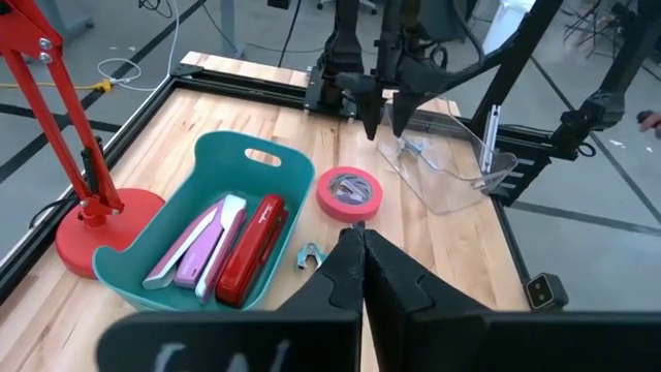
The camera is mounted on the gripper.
I'd like the real length of the red stapler at pixel (249, 257), please. Use a full sentence.
From one end to the other, the red stapler at pixel (249, 257) is roughly 6.5 in.
Does a 2 in opening suffice to grasp the pink stapler at pixel (202, 244) across its width?
Nope.
What's your best estimate of how long the pink stapler at pixel (202, 244) is? Use a full sentence.
End to end, the pink stapler at pixel (202, 244) spans about 6.0 in.
Looking at the picture, what's the actual width of the red stapler at pixel (249, 257)? Use a full sentence.
The width across the red stapler at pixel (249, 257) works out to 1.8 in.
which one is more distant the pink stapler at pixel (202, 244) or the red tape roll
Use a full sentence.
Comparing the pink stapler at pixel (202, 244) with the red tape roll, the object at greater depth is the red tape roll.
